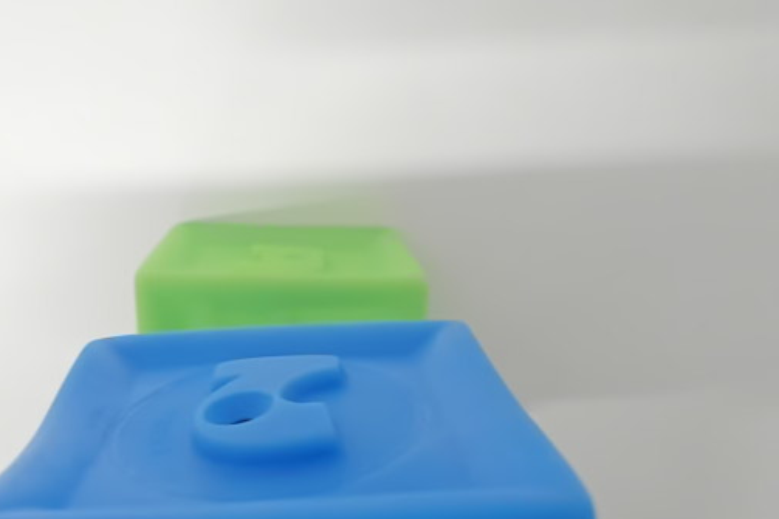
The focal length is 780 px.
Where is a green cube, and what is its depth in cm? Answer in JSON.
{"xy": [281, 278], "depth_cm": 14.2}
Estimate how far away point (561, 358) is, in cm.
19.8
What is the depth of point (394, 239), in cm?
18.3
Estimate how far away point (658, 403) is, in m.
0.202
